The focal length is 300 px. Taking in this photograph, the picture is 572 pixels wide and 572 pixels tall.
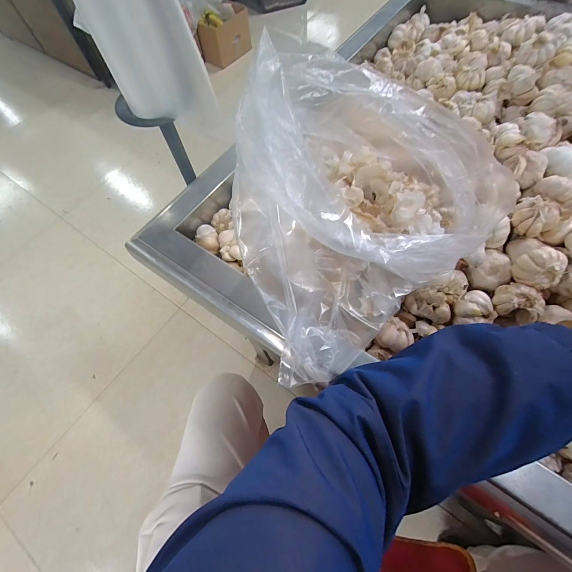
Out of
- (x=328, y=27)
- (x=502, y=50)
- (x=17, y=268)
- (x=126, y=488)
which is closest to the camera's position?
(x=502, y=50)

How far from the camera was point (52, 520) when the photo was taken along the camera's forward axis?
852mm

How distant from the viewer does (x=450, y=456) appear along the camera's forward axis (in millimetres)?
207

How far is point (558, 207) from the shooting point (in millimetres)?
311

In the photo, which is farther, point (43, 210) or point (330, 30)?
point (330, 30)

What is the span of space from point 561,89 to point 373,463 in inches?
22.42

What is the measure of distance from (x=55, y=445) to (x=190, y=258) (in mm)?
1012

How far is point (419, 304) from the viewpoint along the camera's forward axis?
1.117 feet

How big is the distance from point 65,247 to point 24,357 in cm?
47.5

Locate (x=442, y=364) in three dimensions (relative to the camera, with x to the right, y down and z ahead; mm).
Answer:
(124, 62, 235)

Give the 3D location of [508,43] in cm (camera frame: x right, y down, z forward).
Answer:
(37.7, -41.2, 50.5)

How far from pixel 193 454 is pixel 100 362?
73.1 cm

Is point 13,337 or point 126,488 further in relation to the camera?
point 13,337

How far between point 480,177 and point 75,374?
125.6 centimetres

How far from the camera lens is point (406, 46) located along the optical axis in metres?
0.587

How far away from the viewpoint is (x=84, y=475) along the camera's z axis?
908 mm

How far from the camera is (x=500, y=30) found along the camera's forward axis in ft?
1.763

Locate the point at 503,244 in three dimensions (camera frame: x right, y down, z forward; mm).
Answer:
(252, -48, 345)

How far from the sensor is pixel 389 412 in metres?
0.213

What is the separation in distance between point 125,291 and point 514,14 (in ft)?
4.429

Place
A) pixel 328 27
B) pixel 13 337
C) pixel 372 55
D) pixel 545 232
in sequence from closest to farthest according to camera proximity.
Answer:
pixel 545 232
pixel 372 55
pixel 13 337
pixel 328 27

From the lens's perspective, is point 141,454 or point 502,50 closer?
point 502,50

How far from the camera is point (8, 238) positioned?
134.9cm
